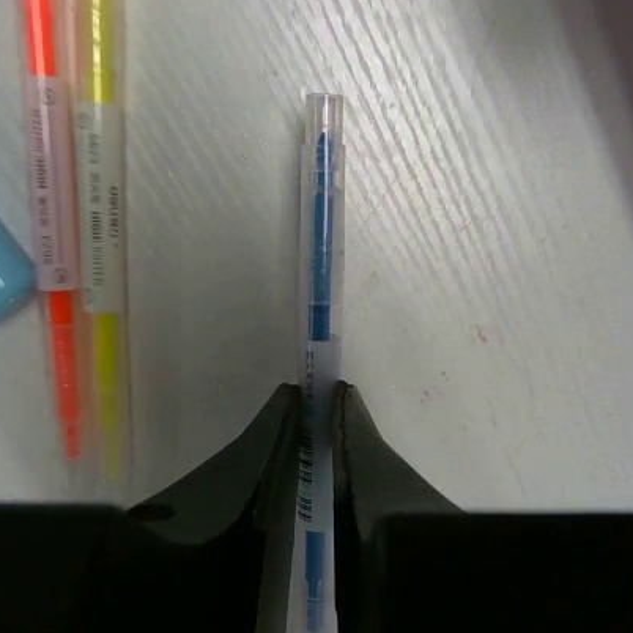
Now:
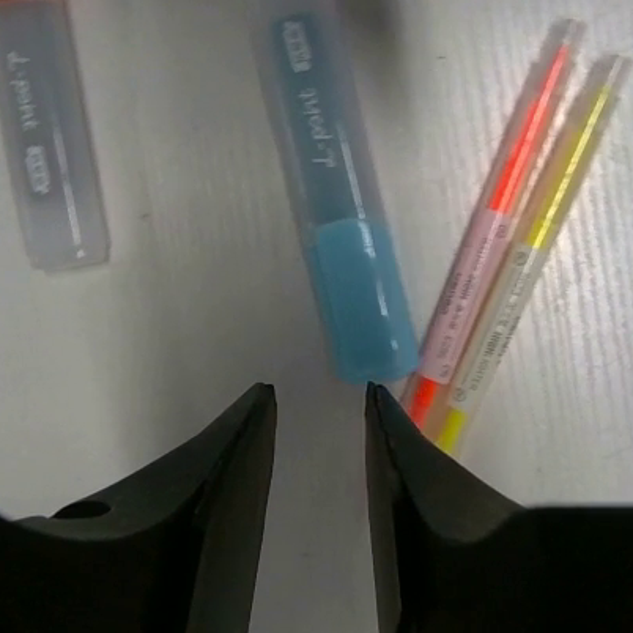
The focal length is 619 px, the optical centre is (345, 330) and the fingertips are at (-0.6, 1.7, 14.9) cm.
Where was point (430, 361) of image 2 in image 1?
[39, 270]
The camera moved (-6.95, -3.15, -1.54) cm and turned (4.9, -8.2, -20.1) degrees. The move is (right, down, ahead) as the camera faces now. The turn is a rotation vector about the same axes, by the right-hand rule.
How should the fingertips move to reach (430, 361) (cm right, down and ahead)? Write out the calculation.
Same point in image 1: (39, 270)
Lens distortion: small
Corrected for the turn = (39, 270) rotated by (-4.9, 8.2, 20.1) degrees = (171, 244)
Disparity in x = 171 - 430 = -259 px
Pixels from centre = 171 - 345 = -174 px
Depth = (focal length * move right - pixels from centre * move ahead) / disparity = (619 * (-6.95) - (-174) * (-1.54)) / (-259) = (-4302.05 - 267.96) / (-259) = -4570.01 / (-259) = 17.6 cm
Right of the camera = (x - centre x) * depth / focal length = (430 - 345) * 17.6 / 619 = 2.4 cm
Down from the camera = (y - centre y) * depth / focal length = (361 - 330) * 17.6 / 619 = 0.9 cm
Offset = (right, down, depth) - fingertips = (2.4, 0.9, 17.6) - (-0.6, 1.7, 14.9) = (3.0, -0.8, 2.7) cm
Between the fingers? no
